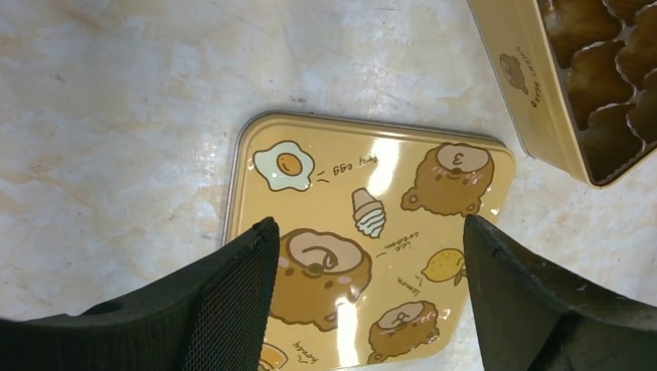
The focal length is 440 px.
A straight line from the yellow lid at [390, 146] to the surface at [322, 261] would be 8.5 centimeters long.
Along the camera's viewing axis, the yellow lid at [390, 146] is 25.3 centimeters out.
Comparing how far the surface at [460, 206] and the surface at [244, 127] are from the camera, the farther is the surface at [460, 206].
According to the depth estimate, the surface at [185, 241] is 25.9 centimeters from the camera.
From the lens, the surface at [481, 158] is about 27.2 centimeters away.
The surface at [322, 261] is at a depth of 27.6 centimeters.
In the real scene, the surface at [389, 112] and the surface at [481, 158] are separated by 6.9 centimeters, point to point.
